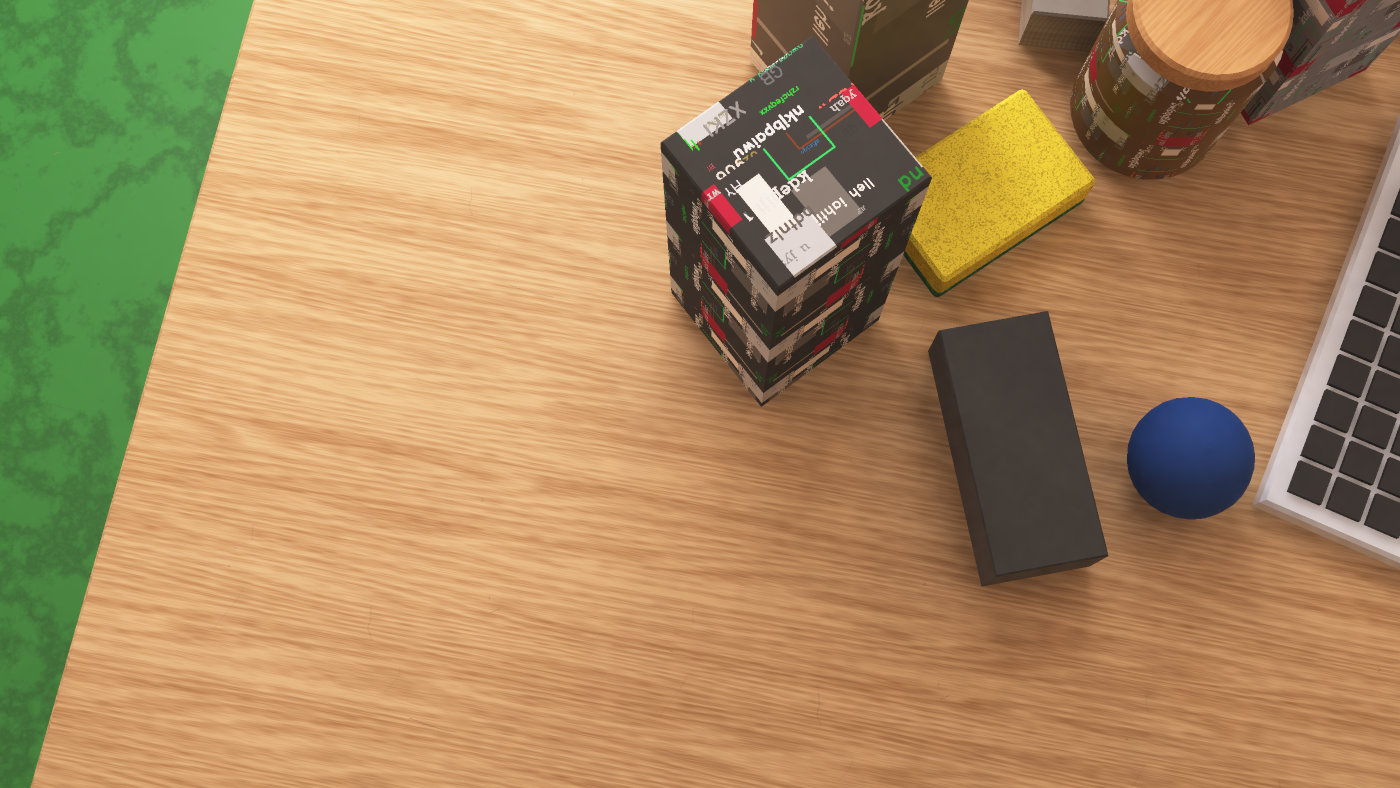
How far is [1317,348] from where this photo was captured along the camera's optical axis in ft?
2.473

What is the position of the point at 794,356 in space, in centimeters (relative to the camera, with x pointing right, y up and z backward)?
(4.3, 1.7, -70.6)

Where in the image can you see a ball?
(1190, 458)

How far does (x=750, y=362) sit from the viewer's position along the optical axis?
2.335 ft

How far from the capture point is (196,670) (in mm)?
732

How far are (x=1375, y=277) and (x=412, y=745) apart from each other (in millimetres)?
511

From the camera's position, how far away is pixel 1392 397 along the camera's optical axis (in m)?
0.743

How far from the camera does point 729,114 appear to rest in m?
0.592

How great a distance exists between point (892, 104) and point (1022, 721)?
12.05 inches

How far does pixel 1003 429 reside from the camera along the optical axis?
28.28 inches

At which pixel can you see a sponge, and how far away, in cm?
(992, 191), 75.8 cm

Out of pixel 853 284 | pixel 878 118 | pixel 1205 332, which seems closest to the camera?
pixel 878 118

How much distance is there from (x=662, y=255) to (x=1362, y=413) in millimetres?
344

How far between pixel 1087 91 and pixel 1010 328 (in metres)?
0.126

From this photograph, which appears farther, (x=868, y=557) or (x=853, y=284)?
(x=868, y=557)

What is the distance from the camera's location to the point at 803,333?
0.676 m

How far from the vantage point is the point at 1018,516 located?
70.9cm

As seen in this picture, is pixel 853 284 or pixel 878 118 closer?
pixel 878 118

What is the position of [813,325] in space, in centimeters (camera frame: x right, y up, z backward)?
(4.9, 3.0, -67.5)
